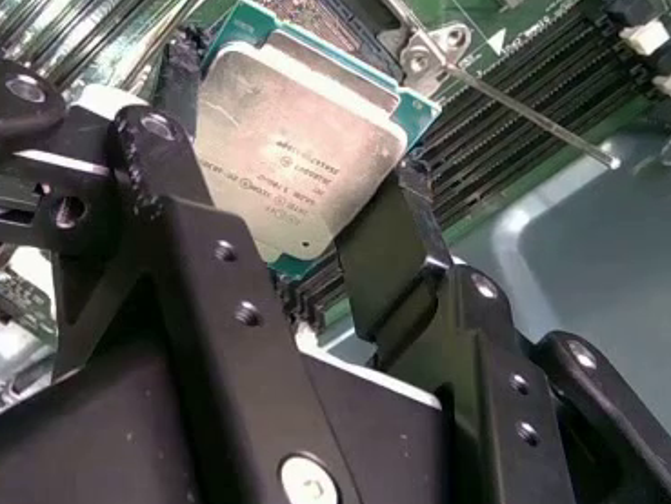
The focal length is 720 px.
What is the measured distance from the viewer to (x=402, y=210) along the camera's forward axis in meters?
0.140

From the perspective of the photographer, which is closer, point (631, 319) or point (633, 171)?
point (631, 319)

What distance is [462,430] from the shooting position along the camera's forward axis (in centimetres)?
9.3

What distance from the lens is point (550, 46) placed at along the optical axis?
0.221m

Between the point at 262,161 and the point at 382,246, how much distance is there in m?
0.029

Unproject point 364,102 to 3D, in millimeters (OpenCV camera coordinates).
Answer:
(6, -29, 141)

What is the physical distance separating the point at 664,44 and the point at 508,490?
17.0 centimetres

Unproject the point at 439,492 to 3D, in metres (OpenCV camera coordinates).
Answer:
(0.011, 0.027, 0.085)

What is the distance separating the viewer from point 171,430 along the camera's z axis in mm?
71

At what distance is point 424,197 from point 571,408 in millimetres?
48

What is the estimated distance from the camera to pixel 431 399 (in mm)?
98

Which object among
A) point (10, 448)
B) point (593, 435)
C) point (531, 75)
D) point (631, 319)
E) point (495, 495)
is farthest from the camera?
point (531, 75)

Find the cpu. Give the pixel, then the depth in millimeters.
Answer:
[302,150], 142 millimeters

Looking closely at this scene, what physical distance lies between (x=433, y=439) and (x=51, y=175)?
63 millimetres

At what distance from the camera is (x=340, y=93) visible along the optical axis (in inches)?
5.45

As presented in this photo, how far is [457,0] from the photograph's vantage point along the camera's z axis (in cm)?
21.3

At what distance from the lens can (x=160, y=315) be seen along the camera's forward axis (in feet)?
0.278
